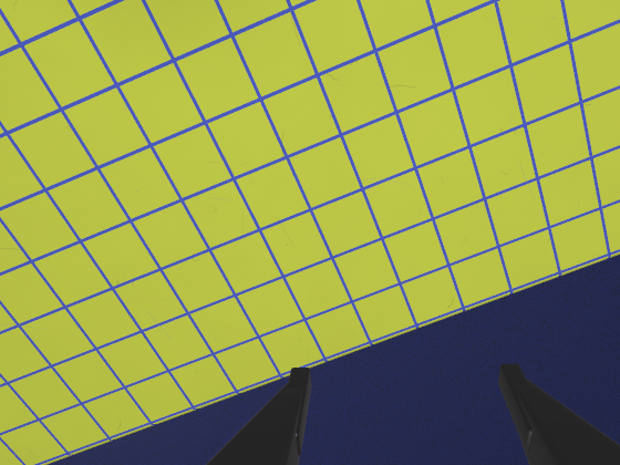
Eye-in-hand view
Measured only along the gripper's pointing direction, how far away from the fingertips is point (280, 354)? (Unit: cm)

7.9 cm.

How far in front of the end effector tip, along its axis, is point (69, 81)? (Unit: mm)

88 mm.

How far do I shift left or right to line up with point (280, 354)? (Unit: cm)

Left by 5.5 cm.

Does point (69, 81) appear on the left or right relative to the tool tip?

Left.

